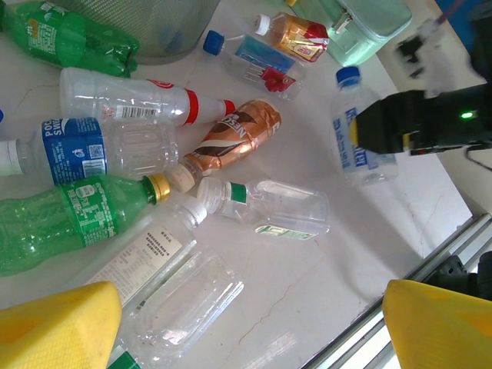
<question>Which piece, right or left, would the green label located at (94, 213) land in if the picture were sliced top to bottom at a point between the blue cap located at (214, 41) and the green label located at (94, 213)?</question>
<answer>left</answer>
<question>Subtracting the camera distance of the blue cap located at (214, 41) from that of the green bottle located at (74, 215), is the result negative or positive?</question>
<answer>negative</answer>
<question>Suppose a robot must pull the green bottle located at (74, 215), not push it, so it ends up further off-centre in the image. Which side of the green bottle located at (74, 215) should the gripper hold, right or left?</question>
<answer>left</answer>
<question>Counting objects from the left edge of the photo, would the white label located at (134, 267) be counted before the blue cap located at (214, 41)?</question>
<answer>yes</answer>
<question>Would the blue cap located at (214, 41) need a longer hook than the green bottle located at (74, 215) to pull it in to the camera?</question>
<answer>yes</answer>
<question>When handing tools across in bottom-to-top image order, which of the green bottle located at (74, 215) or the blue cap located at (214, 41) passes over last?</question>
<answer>the blue cap</answer>
